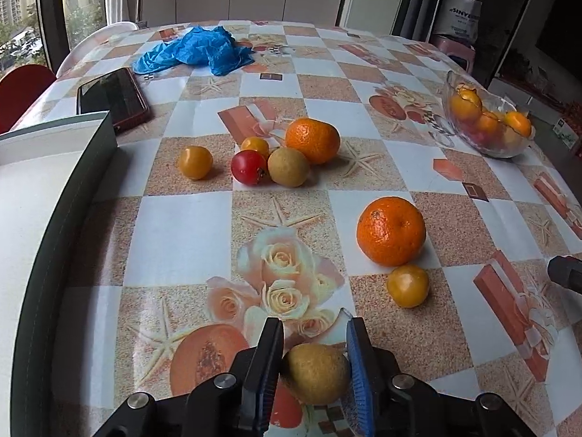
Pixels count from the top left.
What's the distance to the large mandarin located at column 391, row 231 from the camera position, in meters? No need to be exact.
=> Depth: 0.15 m.
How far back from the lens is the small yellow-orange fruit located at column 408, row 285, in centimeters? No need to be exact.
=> 14 cm.
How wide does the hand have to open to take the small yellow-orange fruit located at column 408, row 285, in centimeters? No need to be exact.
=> That'd be about 2 cm.
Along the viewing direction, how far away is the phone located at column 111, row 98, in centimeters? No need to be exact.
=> It's 22 cm away.
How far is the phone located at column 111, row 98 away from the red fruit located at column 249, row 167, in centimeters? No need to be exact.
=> Close to 21 cm.
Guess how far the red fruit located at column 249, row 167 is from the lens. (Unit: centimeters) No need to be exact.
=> 17 cm.
